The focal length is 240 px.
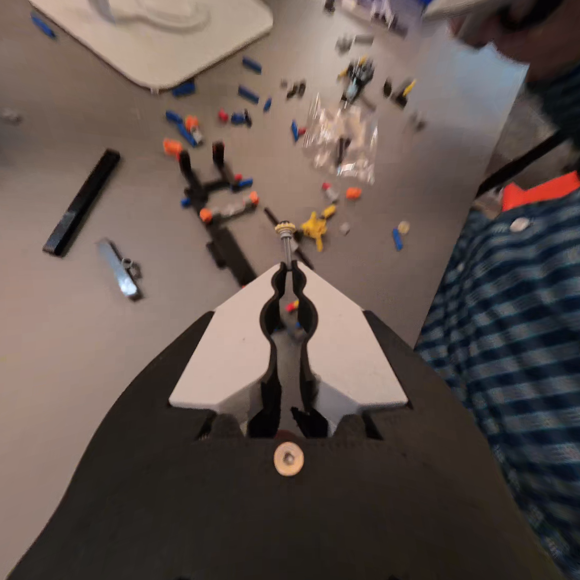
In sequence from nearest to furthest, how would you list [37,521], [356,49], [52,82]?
[37,521]
[52,82]
[356,49]

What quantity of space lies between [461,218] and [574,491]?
272 millimetres

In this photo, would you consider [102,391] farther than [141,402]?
Yes

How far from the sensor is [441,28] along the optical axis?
44.7cm

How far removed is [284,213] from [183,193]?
3.76 inches

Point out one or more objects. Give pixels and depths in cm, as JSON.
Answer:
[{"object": "grey counter", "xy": [78, 329], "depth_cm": 17.2}, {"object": "tan gear", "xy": [284, 226], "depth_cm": 14.4}, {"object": "short grey axle", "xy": [286, 248], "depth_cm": 14.7}]

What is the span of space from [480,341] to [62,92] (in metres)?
0.435

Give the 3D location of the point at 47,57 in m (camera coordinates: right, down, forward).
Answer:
(-0.225, -0.217, 0.226)

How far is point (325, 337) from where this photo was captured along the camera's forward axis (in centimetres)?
8.3

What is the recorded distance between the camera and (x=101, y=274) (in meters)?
0.187

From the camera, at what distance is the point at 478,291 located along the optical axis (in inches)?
8.78

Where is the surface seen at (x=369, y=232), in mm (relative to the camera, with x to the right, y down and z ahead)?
(88, -63, 267)

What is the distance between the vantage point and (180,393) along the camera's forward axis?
65 millimetres

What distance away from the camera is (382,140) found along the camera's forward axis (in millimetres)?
316

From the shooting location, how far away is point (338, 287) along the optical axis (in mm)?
237

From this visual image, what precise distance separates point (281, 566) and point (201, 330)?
0.064 m

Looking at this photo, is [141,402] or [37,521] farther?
[37,521]

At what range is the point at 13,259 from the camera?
0.174m
